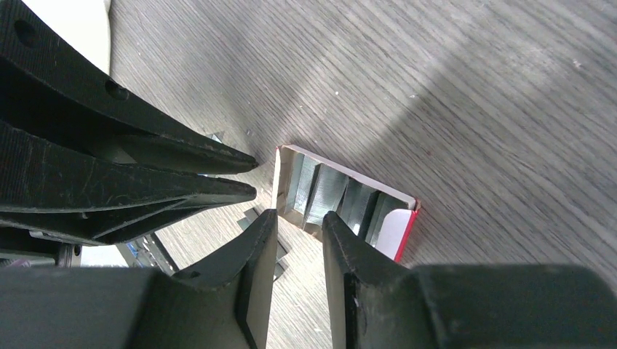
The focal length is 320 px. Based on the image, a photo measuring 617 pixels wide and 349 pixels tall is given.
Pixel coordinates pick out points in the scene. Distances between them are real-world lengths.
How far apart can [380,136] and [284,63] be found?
0.186 feet

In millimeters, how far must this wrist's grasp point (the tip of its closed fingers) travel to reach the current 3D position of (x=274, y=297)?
93

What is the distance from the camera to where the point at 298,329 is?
21.0 centimetres

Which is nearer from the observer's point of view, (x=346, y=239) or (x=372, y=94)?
(x=346, y=239)

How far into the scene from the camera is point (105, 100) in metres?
0.115

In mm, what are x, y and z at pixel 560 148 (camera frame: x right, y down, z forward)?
(76, -9, 92)

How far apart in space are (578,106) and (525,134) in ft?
0.046

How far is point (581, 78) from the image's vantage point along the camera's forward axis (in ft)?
0.278

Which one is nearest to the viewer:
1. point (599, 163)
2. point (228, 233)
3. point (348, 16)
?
point (599, 163)

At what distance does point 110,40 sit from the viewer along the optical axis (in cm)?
24.1

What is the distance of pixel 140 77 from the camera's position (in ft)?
0.768

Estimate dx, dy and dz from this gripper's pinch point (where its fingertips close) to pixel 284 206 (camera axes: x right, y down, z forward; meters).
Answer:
(-0.008, -0.003, 0.022)

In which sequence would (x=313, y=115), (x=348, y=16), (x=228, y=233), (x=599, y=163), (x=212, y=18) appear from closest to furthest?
(x=599, y=163) → (x=348, y=16) → (x=313, y=115) → (x=212, y=18) → (x=228, y=233)

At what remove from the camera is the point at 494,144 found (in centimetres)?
10.3

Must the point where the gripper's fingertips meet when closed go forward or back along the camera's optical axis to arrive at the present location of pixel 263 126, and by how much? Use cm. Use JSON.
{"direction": "forward", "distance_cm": 1.9}

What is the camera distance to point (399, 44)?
11.1 cm

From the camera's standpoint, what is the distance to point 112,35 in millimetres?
239

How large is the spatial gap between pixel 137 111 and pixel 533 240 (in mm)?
154

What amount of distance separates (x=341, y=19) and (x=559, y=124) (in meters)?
0.082

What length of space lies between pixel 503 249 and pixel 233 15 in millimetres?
157

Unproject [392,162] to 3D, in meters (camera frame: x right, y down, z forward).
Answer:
(0.036, -0.006, 0.128)

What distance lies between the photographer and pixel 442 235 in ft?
0.408

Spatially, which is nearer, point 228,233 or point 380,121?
point 380,121

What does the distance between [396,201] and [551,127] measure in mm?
58

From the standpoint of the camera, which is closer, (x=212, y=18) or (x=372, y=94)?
(x=372, y=94)

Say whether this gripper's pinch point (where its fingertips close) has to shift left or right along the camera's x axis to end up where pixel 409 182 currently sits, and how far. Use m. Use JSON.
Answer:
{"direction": "right", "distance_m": 0.045}

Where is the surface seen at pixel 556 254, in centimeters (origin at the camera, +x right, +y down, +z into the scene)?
(8.2, 2.5, 10.2)
